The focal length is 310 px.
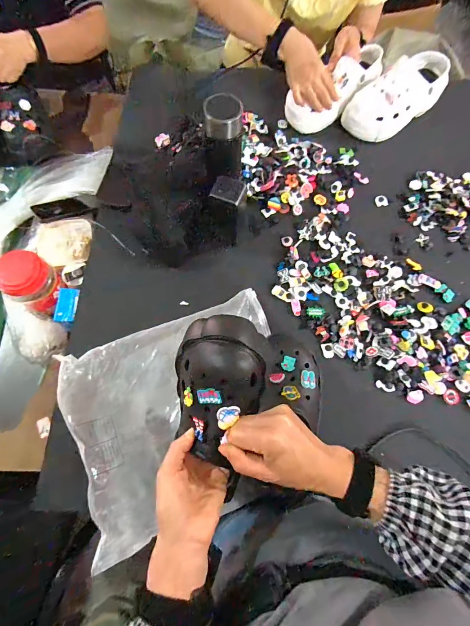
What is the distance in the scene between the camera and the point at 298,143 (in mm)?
696

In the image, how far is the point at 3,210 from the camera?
28.57 inches

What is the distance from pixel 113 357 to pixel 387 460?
47.3cm

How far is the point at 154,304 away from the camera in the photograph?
58.4 cm

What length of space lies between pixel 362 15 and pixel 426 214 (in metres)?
0.534

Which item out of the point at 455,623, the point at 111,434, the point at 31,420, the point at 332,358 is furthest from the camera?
the point at 31,420

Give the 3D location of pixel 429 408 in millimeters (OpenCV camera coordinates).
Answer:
(323, 159, 518)

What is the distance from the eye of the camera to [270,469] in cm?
30.9

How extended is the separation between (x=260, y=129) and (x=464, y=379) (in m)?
0.645

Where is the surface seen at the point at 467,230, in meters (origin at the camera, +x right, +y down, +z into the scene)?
(0.474, -0.169, 0.637)

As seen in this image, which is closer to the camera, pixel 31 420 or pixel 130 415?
pixel 130 415

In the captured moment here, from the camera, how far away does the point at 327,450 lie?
1.077 ft

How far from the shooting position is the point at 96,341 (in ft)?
1.786

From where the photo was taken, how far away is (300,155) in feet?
2.244

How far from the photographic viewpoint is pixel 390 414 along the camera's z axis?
1.723 feet

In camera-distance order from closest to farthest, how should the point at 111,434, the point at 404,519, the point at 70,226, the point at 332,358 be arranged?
1. the point at 404,519
2. the point at 111,434
3. the point at 332,358
4. the point at 70,226

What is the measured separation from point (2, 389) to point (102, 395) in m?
0.274

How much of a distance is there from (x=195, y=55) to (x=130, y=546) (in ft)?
4.565

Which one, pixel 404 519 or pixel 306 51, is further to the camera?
pixel 306 51

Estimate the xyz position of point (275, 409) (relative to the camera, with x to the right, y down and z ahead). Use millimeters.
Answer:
(43, 101, 328)

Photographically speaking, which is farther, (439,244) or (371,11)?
(371,11)

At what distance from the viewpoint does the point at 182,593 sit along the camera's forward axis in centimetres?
28.5

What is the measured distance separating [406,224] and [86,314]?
656mm
